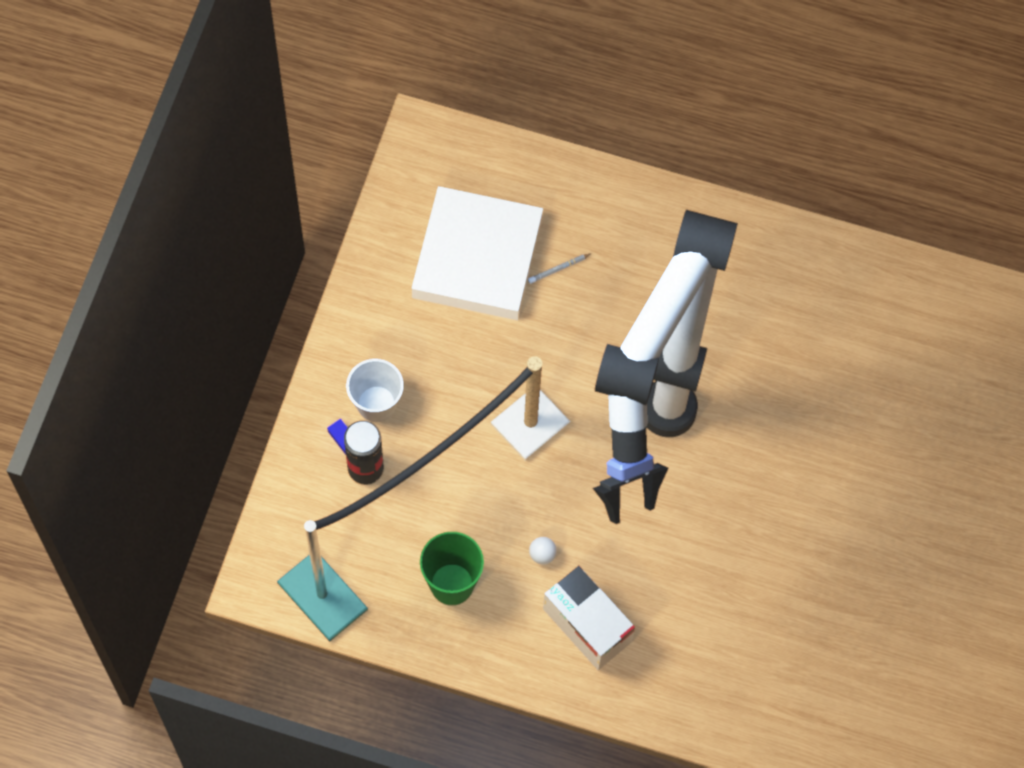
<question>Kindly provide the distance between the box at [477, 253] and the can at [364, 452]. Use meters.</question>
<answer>Approximately 0.40 m</answer>
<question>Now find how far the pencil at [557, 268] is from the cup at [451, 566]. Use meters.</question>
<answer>Approximately 0.49 m</answer>
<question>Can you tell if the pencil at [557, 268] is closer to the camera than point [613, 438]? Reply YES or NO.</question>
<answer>NO</answer>
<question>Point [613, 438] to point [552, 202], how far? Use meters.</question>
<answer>Approximately 0.69 m</answer>
